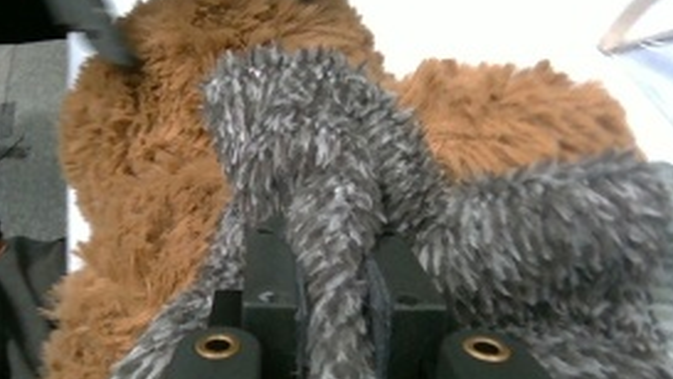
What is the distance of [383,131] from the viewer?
0.14 meters

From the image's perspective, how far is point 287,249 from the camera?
92mm

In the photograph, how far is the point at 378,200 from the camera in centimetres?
10.9

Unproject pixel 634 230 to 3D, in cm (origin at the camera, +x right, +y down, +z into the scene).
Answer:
(5.7, 0.8, 11.2)

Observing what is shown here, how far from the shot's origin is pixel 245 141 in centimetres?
13.6

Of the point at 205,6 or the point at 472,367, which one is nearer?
the point at 472,367

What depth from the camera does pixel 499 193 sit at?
0.422 ft

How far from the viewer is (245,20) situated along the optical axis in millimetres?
191

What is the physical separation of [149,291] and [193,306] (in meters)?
0.07

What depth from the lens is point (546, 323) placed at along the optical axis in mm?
108

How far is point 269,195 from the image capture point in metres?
0.12

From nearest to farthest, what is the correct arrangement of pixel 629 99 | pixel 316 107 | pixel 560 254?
1. pixel 560 254
2. pixel 316 107
3. pixel 629 99

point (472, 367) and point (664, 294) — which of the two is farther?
point (664, 294)

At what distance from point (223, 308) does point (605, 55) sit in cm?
30.2

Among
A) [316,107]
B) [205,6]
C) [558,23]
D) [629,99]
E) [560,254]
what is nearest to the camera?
[560,254]

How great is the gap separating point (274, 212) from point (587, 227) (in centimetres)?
6.3

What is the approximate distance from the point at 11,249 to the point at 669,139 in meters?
0.44

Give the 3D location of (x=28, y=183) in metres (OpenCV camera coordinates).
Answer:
(-0.727, -0.017, 1.184)

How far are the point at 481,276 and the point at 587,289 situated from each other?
20 millimetres

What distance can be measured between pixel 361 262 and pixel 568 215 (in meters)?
0.05

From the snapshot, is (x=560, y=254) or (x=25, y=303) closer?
(x=560, y=254)

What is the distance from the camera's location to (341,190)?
107 mm

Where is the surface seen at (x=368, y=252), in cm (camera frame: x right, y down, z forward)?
(0.5, 1.1, 9.3)
